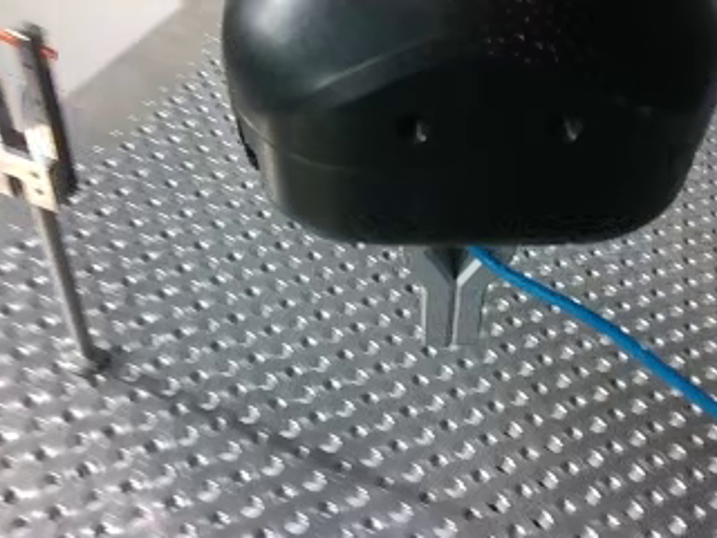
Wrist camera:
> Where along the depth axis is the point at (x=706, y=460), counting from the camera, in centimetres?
Roughly 33.0 centimetres.
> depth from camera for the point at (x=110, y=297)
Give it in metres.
The camera is 0.359 metres from the point at (x=110, y=297).
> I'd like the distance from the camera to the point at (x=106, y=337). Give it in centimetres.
34.2 centimetres.
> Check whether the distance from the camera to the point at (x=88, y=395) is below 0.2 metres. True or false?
false
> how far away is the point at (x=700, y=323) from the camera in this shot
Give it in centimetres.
That's 39.3 centimetres.
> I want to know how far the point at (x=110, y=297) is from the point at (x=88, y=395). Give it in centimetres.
Best guess: 6.0 centimetres.
